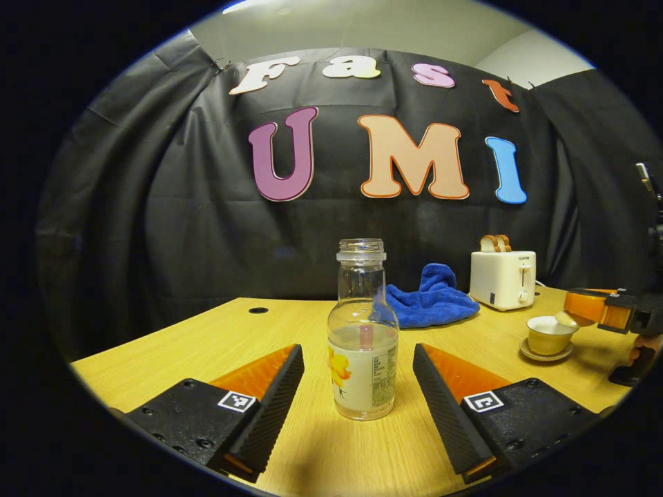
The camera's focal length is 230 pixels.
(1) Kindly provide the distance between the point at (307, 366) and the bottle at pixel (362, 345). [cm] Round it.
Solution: 18 centimeters
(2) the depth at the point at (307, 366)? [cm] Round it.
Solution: 27 centimeters
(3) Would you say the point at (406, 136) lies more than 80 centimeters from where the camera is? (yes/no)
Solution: no
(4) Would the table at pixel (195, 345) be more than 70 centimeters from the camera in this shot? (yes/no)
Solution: no
